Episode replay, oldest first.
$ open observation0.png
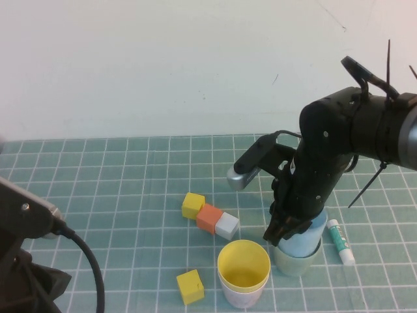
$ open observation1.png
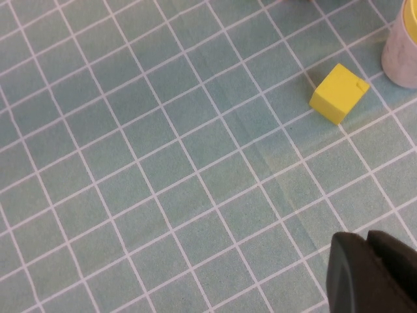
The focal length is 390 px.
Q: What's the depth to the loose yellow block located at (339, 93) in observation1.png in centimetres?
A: The depth is 35.7 centimeters.
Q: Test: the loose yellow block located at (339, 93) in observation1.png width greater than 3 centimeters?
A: Yes
